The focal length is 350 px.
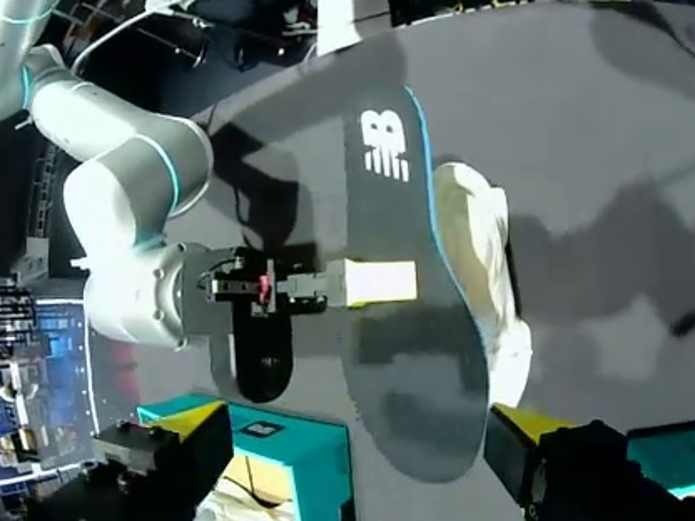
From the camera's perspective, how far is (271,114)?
0.596 m

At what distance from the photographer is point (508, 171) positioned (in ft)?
1.309

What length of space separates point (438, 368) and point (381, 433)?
0.057m

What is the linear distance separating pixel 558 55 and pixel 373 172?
1.247ft

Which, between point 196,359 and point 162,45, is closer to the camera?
point 196,359

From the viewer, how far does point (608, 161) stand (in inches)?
13.18

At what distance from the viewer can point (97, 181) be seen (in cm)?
26.0

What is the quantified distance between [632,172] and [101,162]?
1.887 feet

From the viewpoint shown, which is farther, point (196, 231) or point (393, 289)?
point (196, 231)

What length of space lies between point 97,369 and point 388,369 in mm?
3923

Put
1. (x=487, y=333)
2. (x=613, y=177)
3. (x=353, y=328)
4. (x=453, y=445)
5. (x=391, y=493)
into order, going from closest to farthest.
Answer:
1. (x=453, y=445)
2. (x=353, y=328)
3. (x=487, y=333)
4. (x=613, y=177)
5. (x=391, y=493)

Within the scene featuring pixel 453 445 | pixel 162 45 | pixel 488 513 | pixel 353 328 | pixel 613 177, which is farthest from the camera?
pixel 162 45

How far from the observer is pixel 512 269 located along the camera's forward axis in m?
0.392

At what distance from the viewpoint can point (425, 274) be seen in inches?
7.80

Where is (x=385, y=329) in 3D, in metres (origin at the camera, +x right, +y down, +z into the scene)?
(0.022, 0.041, 0.207)

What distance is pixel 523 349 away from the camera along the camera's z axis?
0.345 metres

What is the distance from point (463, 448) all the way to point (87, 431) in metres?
3.974

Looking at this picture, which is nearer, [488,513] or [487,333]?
[487,333]

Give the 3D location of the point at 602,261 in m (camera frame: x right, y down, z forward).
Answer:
(0.297, -0.004, 0.337)

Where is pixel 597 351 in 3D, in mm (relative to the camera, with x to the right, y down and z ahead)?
(293, 104, 331)

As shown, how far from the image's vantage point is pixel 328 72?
1.781 ft

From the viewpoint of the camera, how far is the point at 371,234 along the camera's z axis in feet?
0.722
